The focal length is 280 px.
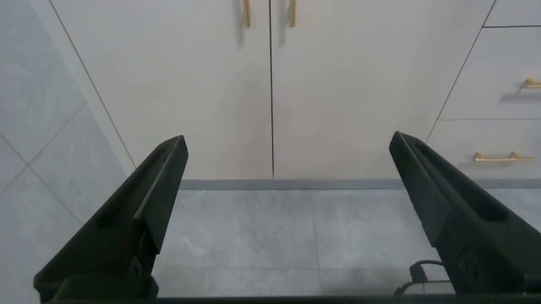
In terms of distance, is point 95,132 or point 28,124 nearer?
point 28,124

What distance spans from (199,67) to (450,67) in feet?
1.76

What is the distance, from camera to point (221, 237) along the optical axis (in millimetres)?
859

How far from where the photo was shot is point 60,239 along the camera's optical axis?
57.8cm

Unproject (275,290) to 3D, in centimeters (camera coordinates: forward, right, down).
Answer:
(74.5, 2.1, 36.4)

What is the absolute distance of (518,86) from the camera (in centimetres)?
61.6

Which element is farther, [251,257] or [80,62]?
[251,257]

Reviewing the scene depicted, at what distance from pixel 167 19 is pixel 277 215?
0.64m

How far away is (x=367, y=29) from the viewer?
0.53 m

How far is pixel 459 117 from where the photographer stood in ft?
2.22

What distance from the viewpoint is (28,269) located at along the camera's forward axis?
1.652 feet

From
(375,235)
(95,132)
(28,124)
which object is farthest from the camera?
(375,235)

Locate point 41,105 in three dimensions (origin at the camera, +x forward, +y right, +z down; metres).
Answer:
(0.530, -0.441, -0.099)

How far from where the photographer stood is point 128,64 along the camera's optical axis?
23.00 inches

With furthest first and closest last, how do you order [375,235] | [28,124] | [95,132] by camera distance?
[375,235] → [95,132] → [28,124]

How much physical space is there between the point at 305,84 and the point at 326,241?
1.587 ft

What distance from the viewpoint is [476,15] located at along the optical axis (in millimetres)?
509

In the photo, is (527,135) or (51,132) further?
(527,135)

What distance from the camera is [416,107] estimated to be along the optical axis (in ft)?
2.15

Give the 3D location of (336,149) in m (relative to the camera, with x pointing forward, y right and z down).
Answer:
(0.759, 0.189, -0.020)

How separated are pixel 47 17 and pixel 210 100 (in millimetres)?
338

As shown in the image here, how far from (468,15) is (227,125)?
55.1cm

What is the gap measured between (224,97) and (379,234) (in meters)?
0.62
